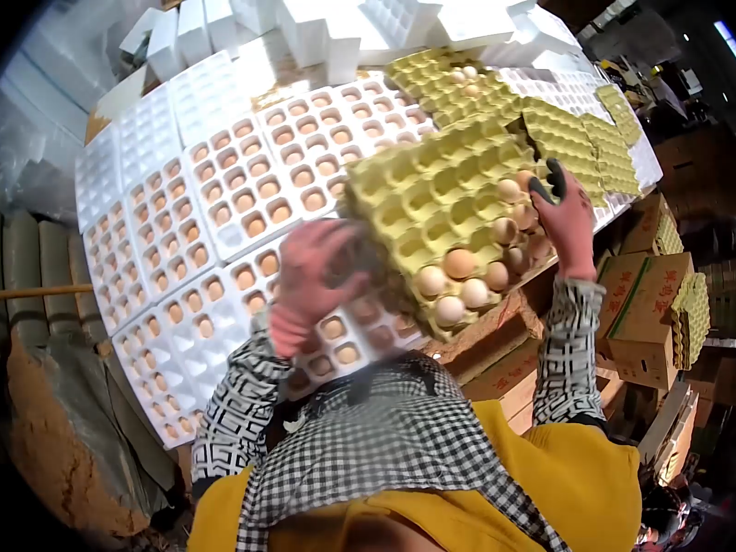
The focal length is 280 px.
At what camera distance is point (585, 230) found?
25.7 centimetres

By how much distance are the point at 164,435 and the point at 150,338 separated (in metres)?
0.238

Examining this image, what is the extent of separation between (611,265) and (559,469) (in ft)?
5.436

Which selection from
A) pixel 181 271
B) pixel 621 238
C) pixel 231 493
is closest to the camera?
pixel 231 493

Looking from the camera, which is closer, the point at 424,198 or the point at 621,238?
the point at 424,198

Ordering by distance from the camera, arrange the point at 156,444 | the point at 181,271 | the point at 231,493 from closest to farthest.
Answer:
the point at 231,493, the point at 181,271, the point at 156,444

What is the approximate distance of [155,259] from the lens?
0.466 meters

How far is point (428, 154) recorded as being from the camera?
0.385 m

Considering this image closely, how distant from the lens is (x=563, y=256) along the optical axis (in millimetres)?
271

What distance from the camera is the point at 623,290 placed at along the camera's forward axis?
965mm

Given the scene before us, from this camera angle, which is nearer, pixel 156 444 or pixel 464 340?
pixel 156 444

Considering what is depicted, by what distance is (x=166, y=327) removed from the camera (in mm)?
468

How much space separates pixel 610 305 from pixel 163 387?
1.732m

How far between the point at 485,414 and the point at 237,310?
0.457m

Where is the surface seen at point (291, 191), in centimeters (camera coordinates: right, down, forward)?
(-15.0, -16.5, 52.2)

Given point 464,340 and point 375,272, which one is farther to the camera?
point 464,340

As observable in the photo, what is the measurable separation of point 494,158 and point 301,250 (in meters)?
0.337

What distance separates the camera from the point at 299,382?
49.9 centimetres

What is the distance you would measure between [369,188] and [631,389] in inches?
108.03

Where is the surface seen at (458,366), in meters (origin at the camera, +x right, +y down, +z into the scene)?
(0.471, 0.473, 1.373)

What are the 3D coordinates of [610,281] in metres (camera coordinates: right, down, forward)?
(1.305, 0.019, 1.106)

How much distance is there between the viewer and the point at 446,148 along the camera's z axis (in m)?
0.391

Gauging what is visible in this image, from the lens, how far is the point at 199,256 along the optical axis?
0.494m
